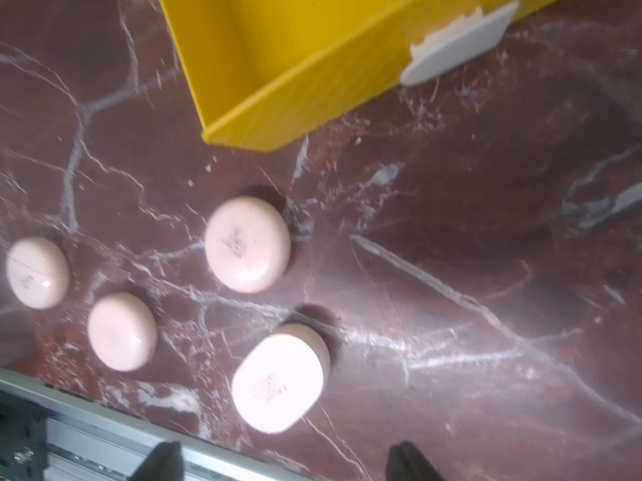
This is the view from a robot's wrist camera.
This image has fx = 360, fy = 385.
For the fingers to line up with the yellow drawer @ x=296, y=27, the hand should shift 0.6 centimeters to the right.
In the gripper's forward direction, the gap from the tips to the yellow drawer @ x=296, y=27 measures 14.9 centimeters.
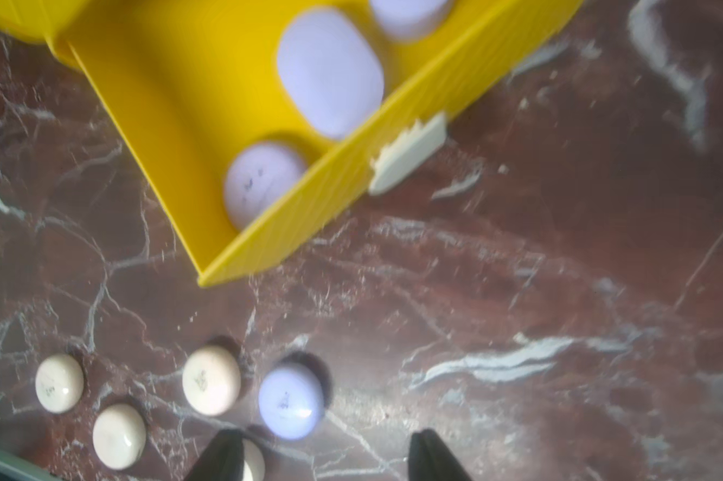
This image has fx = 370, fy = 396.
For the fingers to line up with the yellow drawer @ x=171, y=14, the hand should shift 9.2 centimeters to the left.
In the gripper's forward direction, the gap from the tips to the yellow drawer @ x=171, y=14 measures 18.7 centimeters.
